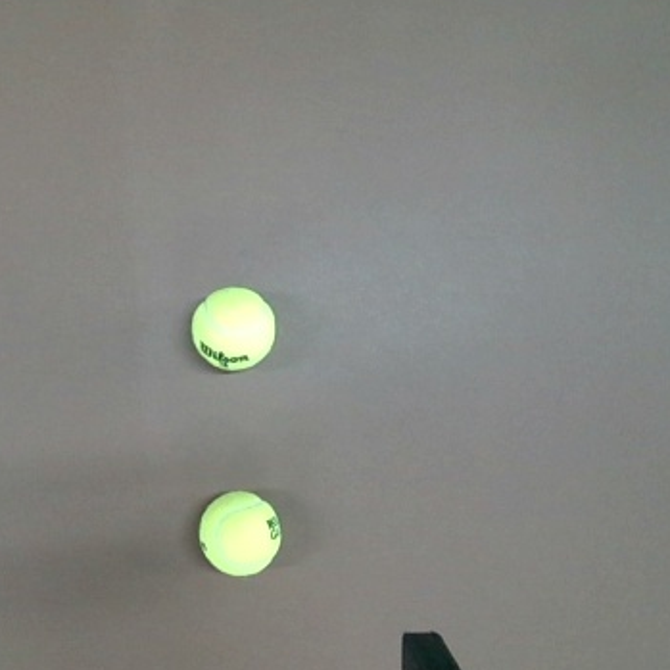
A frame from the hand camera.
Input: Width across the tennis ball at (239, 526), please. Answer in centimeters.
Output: ~6.6cm
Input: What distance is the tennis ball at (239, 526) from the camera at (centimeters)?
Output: ~59.1cm
